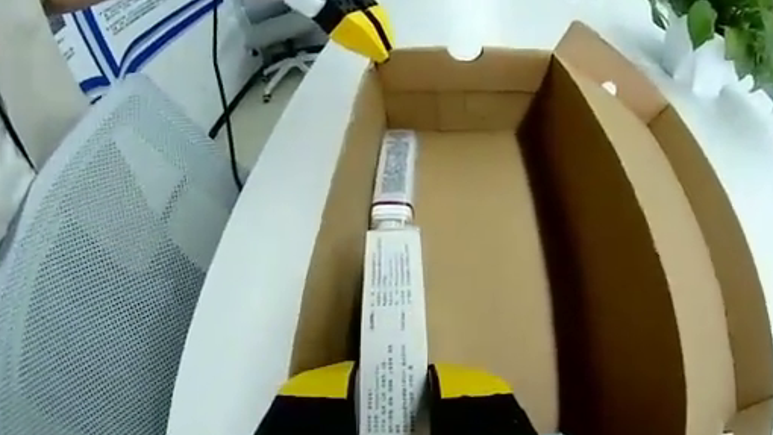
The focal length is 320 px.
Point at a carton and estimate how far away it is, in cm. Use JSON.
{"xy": [393, 349], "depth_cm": 11.9}
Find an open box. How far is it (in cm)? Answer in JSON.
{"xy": [635, 261], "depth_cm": 12.3}
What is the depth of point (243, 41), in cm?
172.8
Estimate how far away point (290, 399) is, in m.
0.082
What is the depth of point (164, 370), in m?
0.201
